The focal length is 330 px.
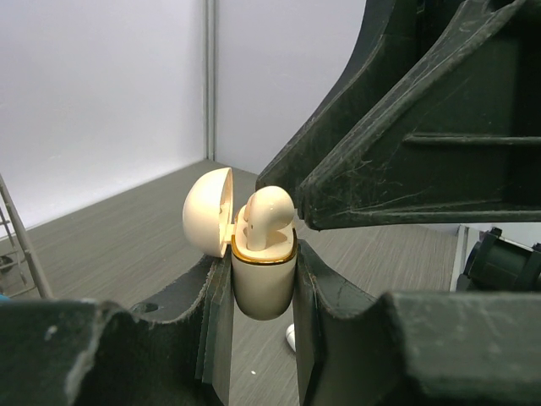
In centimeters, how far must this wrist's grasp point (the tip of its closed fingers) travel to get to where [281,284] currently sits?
4.3

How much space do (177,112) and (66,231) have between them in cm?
43.0

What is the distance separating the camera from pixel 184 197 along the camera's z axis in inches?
30.51

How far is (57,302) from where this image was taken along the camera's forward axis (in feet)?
0.11

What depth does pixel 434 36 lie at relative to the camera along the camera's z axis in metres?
0.13

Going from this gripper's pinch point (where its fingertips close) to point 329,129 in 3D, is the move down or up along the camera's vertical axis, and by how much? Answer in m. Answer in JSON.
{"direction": "up", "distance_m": 0.047}

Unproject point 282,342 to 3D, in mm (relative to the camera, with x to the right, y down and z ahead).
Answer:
(15, 180, 435)

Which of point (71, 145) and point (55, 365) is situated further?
point (71, 145)

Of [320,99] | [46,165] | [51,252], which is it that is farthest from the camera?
[320,99]

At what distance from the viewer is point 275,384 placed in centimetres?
38.1

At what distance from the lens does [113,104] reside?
0.72m

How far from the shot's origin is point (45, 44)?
57.5 centimetres

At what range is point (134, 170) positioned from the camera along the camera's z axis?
82.7 centimetres

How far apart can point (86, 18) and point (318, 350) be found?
763 millimetres

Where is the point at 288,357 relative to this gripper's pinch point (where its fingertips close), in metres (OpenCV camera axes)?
(0.025, 0.173, 0.265)

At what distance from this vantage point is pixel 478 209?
101 mm

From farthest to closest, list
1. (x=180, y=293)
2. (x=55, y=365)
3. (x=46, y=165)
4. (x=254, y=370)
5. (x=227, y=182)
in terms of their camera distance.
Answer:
(x=46, y=165), (x=254, y=370), (x=227, y=182), (x=180, y=293), (x=55, y=365)

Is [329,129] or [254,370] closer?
[329,129]

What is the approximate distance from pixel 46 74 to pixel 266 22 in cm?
49.4

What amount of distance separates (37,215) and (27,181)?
0.07 m

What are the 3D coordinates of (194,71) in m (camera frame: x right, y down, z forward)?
(-0.209, -0.363, 0.901)

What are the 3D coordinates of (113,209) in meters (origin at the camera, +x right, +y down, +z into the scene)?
(-0.335, 0.009, 0.702)

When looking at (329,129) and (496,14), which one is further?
(329,129)

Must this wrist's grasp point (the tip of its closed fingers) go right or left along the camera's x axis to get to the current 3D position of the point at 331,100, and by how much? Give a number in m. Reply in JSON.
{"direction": "right", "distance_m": 0.026}

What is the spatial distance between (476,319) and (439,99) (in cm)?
7.7

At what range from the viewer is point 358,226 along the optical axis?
0.298ft

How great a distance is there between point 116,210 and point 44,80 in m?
0.27
